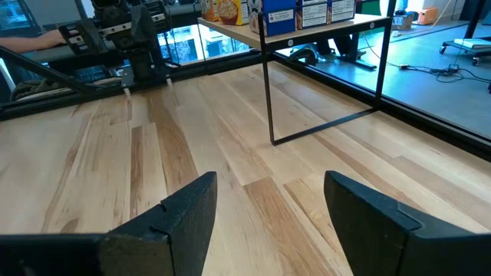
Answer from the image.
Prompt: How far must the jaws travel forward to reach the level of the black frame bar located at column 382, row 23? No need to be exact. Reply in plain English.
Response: Close to 285 mm.

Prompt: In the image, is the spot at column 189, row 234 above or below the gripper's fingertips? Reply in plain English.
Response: In the image, the spot at column 189, row 234 is below the gripper's fingertips.

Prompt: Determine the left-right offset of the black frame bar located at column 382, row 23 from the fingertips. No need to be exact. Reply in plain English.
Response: Should be 173 mm right.

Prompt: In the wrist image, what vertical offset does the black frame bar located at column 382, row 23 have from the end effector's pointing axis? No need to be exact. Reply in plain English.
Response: The black frame bar located at column 382, row 23 is 85 mm up.

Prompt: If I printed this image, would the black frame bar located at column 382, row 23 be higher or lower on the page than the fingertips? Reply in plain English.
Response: The black frame bar located at column 382, row 23 is higher in the image.

